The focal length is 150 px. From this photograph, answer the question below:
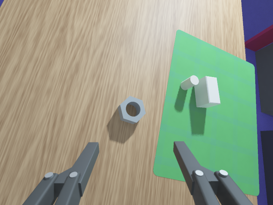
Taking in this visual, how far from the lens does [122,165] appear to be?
0.233 meters

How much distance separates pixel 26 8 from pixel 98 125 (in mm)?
226

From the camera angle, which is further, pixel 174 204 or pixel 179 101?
pixel 179 101

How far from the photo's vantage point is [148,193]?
23.5 cm

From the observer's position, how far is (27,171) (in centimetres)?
19.5

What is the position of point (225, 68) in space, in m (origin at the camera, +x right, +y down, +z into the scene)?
(0.212, -0.081, 0.358)

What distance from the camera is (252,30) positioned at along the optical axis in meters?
2.090

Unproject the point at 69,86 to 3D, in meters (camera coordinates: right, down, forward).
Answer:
(-0.106, -0.026, 0.237)

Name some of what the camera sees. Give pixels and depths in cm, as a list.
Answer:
- nut (137, 106): 25.1 cm
- cap (189, 83): 27.8 cm
- block (207, 92): 27.7 cm

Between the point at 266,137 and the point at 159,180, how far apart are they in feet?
6.284

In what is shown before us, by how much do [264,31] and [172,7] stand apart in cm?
200.7

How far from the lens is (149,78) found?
28.6 cm

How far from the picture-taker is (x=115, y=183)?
8.81 inches

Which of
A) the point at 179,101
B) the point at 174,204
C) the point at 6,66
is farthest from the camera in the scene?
the point at 179,101

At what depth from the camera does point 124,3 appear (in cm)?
31.1

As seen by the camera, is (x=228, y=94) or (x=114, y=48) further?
(x=228, y=94)

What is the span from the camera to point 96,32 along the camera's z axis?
275mm

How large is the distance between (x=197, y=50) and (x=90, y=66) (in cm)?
24.2
